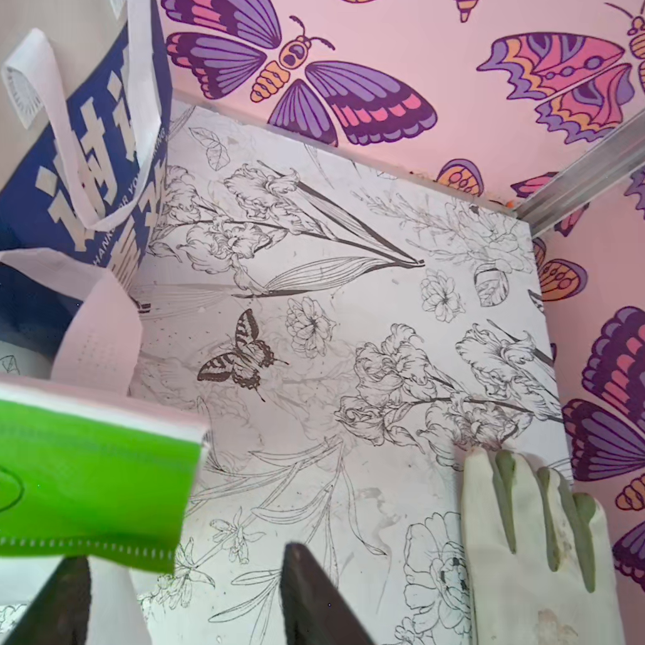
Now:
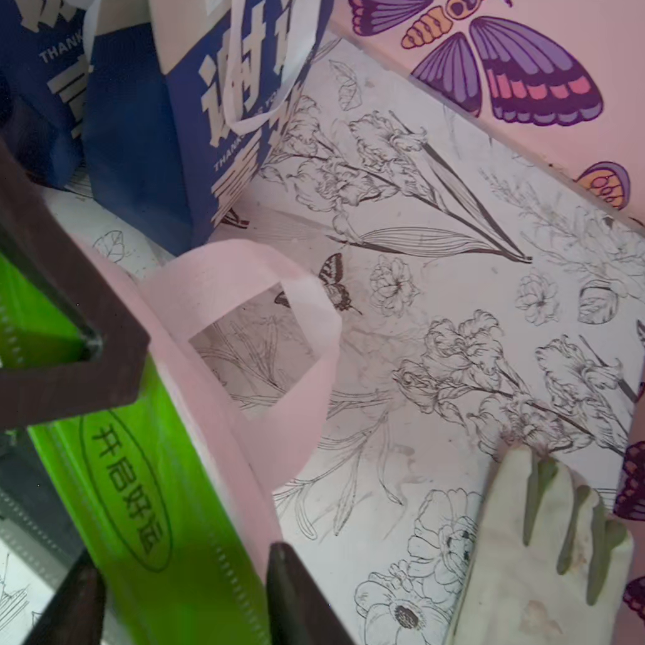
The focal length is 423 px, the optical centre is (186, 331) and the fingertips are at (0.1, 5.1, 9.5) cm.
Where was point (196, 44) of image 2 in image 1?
[23, 159]
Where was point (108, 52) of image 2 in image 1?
out of view
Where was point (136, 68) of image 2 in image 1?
out of view
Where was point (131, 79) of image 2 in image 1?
out of view
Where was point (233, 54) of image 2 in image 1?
[72, 157]
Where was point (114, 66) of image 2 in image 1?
out of view
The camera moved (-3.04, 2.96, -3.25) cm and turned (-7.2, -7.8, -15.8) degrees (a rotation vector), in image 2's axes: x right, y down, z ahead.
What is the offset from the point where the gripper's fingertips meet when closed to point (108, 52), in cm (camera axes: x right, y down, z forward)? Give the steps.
Same point in image 1: out of view, so can't triangulate
Depth by eye ~ 25.1 cm
Right of the camera ~ -4.6 cm
Down from the camera ~ -15.5 cm
Offset = (right, down, depth) - fingertips = (-4.6, -15.5, 25.1) - (0.1, 5.1, 9.5) = (-4.7, -20.6, 15.6) cm
Would the fingertips close on that exact spot? no
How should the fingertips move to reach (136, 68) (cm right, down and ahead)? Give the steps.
Same point in image 1: out of view, so can't triangulate
Depth by eye ~ 24.9 cm
Right of the camera ~ -2.9 cm
Down from the camera ~ -14.4 cm
Offset = (right, down, depth) - fingertips = (-2.9, -14.4, 24.9) - (0.1, 5.1, 9.5) = (-3.0, -19.5, 15.4) cm
Would the fingertips close on that exact spot? no
